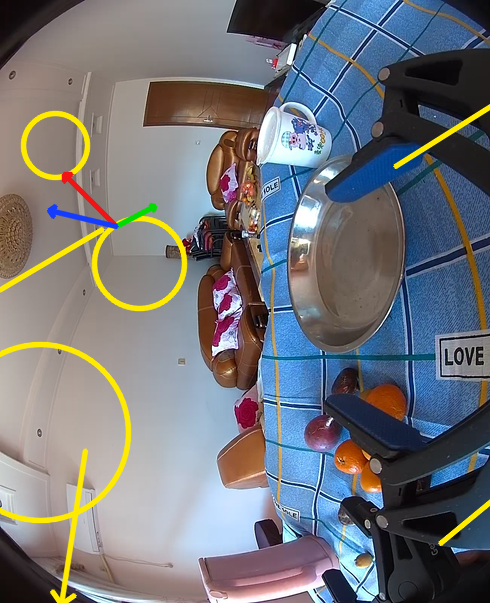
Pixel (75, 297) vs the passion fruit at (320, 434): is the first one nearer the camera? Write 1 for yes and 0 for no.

0

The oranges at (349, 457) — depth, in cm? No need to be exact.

20

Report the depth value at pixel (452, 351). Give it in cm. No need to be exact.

13

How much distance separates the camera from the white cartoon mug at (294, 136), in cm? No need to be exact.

27

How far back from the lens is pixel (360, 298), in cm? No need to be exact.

25

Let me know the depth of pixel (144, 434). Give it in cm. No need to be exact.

196

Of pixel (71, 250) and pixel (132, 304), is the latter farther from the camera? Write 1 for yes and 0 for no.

1

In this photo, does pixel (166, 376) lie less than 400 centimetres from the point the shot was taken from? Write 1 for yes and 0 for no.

1

